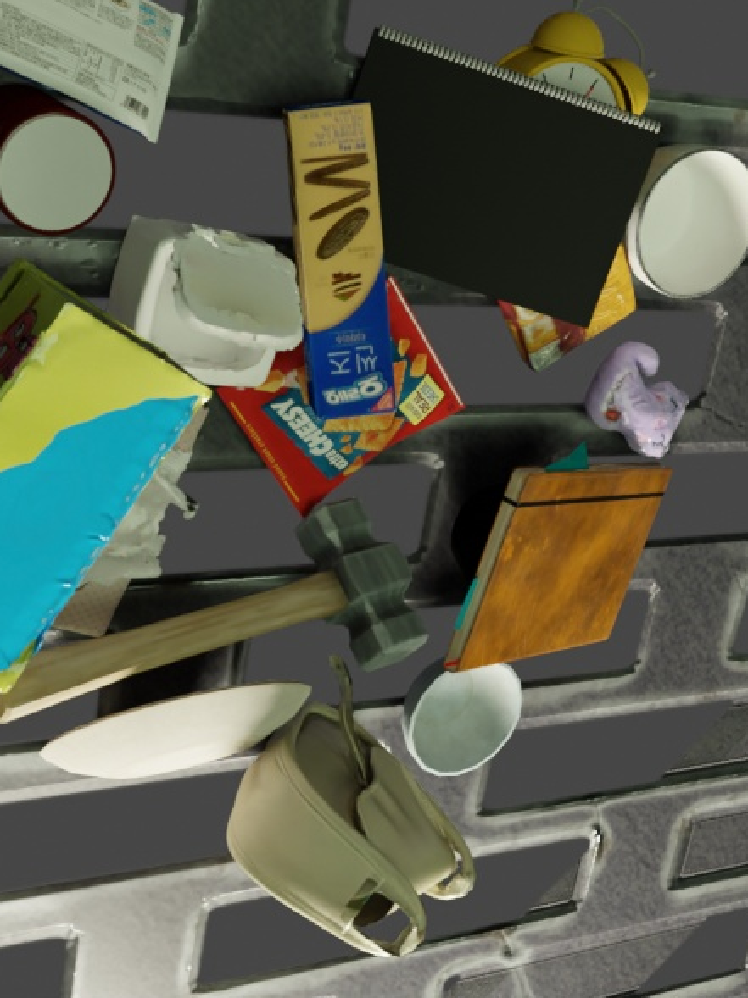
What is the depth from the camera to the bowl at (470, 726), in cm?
125.5
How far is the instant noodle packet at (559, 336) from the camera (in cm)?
113.8
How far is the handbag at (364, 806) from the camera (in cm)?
110.4
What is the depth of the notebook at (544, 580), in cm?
120.9
